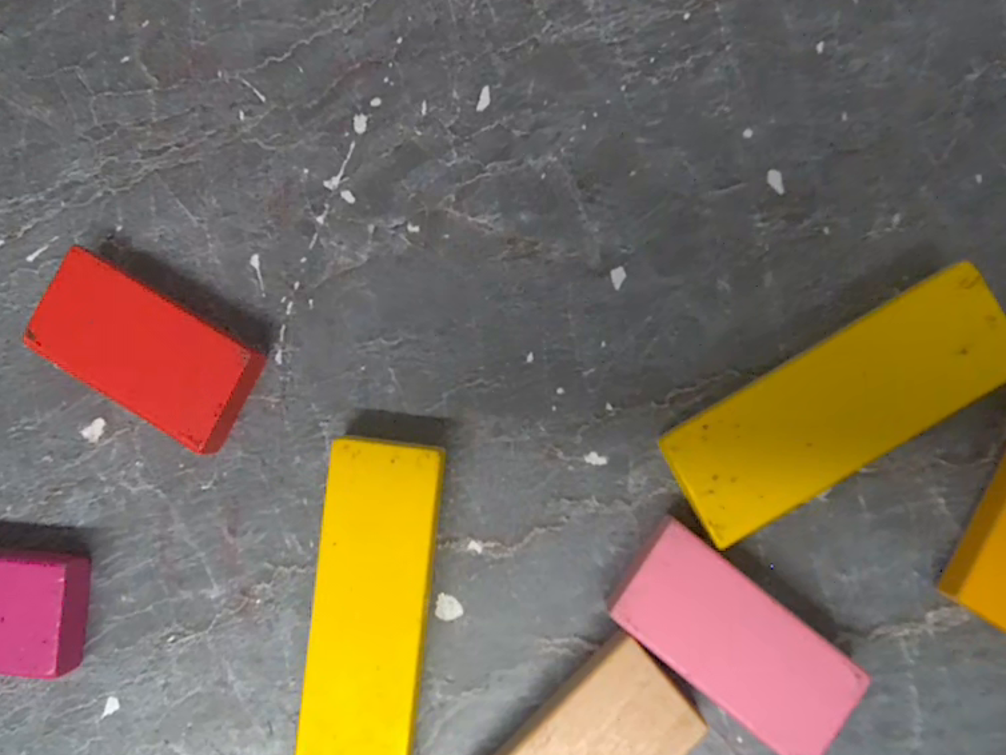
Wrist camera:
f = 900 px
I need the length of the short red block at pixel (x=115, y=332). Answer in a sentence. The actual length of the short red block at pixel (x=115, y=332) is close to 6.3 centimeters.
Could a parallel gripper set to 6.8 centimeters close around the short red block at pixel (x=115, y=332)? yes
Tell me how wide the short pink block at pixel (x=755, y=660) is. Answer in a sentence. The width of the short pink block at pixel (x=755, y=660) is 2.9 centimeters.
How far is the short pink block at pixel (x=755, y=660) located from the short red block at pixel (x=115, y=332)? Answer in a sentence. The direct distance between the short pink block at pixel (x=755, y=660) and the short red block at pixel (x=115, y=332) works out to 18.8 centimeters.
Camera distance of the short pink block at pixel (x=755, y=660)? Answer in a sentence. As far as I can tell, the short pink block at pixel (x=755, y=660) is 22.8 centimeters from the camera.
